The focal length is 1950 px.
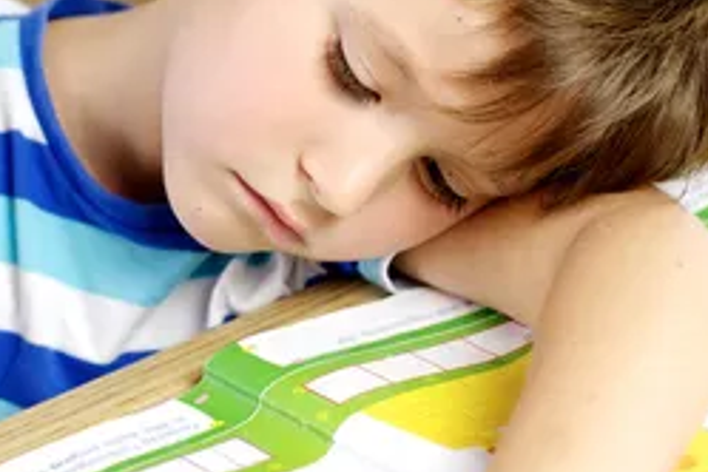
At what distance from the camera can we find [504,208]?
2.66 ft

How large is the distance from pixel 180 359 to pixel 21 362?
0.15 metres

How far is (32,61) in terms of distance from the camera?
2.82 feet

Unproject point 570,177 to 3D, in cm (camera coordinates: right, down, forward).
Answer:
(9, -2, 80)

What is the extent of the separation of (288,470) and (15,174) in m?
0.26

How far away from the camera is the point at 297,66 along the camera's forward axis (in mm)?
723

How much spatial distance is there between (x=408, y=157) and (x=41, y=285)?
8.1 inches

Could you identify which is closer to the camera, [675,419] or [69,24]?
[675,419]

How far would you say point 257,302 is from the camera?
85cm

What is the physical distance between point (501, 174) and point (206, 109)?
12 centimetres

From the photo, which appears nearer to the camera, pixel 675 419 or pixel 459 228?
pixel 675 419

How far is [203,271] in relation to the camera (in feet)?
2.88

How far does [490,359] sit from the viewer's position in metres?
0.74

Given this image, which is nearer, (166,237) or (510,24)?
(510,24)

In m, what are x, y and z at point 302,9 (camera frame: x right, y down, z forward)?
(-0.02, -0.08, 0.73)

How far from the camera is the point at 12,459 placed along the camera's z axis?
26.3 inches

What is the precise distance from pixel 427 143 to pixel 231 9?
0.10 meters

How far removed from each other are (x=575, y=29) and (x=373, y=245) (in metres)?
0.11

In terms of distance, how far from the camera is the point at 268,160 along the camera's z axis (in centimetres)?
74

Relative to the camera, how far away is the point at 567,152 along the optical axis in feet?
2.52

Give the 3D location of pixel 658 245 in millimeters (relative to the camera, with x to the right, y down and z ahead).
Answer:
(114, 4, 751)
